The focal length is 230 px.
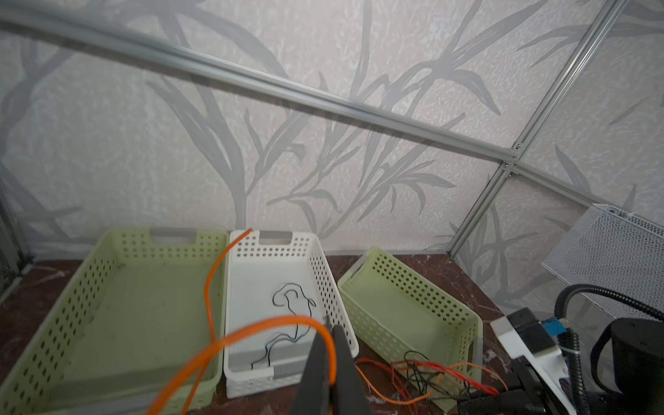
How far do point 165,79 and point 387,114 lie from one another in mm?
426

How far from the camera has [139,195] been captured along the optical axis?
0.473 metres

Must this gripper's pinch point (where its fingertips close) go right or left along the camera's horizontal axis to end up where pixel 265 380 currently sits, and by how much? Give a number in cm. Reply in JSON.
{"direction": "left", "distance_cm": 9.7}

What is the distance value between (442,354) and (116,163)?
2.506 feet

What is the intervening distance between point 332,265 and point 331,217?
0.415 ft

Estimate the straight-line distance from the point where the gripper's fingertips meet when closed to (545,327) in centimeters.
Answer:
29.1

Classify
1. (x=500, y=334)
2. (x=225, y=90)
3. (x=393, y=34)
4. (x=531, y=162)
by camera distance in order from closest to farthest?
1. (x=500, y=334)
2. (x=225, y=90)
3. (x=393, y=34)
4. (x=531, y=162)

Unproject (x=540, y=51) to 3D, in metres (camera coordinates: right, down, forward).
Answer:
(0.550, -0.381, 0.608)

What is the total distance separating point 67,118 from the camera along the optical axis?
1.231 ft

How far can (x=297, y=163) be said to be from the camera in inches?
21.86

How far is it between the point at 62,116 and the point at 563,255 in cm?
105.2

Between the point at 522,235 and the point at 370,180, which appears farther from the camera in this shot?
the point at 522,235

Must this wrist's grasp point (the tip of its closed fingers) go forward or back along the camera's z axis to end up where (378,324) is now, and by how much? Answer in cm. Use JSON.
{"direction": "forward", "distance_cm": 35.3}

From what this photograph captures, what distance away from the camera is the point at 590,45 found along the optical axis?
617mm

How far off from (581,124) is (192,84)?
0.963m

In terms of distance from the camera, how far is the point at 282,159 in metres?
0.537

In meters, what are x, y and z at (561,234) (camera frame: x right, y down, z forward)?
(0.660, 0.076, 0.664)

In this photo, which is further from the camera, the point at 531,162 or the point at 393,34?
the point at 531,162

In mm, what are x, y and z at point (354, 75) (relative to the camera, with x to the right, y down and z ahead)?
(51, -260, 494)

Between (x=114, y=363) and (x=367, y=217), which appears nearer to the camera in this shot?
(x=114, y=363)

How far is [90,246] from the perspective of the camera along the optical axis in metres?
0.489

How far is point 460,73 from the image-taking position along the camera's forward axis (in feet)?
1.877

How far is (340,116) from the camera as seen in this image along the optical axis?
1.738 ft

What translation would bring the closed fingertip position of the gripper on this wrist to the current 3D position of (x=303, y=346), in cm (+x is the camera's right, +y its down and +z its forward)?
(-5.1, 20.0, 35.1)

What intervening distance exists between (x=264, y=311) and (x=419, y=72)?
1.971 ft

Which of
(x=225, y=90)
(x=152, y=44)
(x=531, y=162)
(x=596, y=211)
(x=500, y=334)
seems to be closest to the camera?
(x=500, y=334)

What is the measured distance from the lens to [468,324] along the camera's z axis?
552 mm
